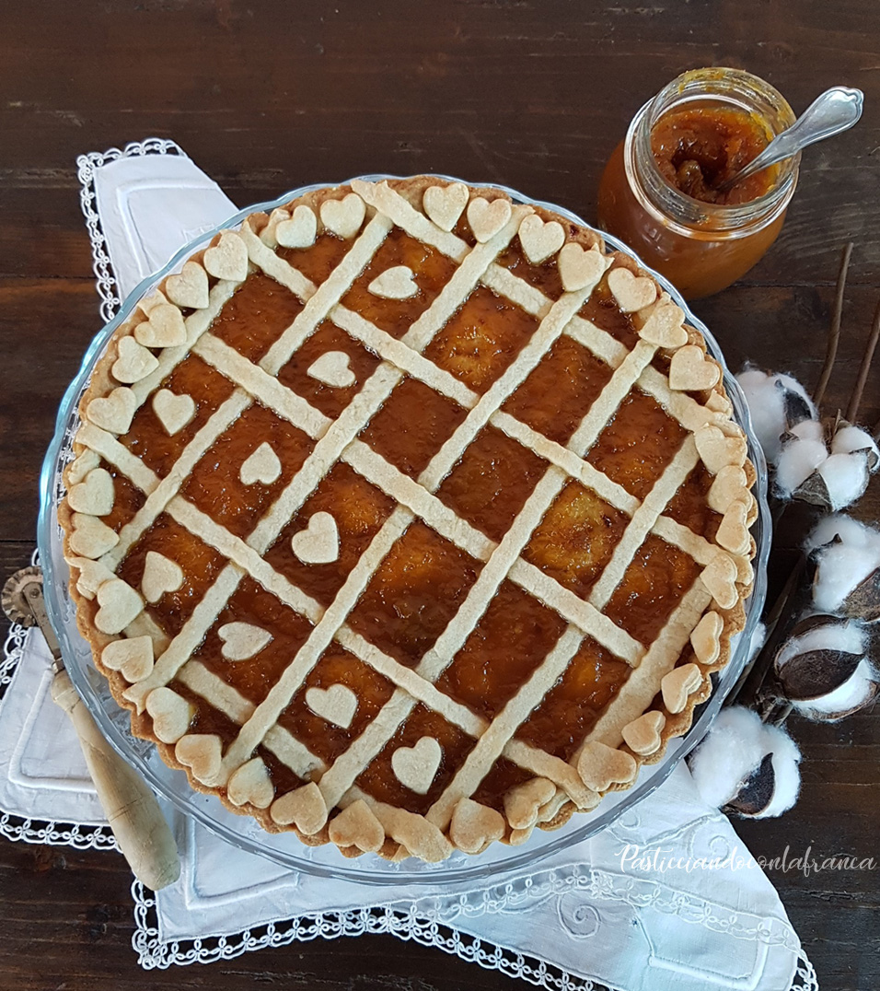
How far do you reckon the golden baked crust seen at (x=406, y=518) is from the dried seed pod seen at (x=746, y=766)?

about 18.5 cm

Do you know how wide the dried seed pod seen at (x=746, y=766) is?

about 4.7 cm

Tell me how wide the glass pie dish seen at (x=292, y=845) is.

about 29.1 cm

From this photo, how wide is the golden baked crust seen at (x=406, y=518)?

about 26.7 cm

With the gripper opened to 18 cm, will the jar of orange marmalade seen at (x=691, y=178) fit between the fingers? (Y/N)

Y

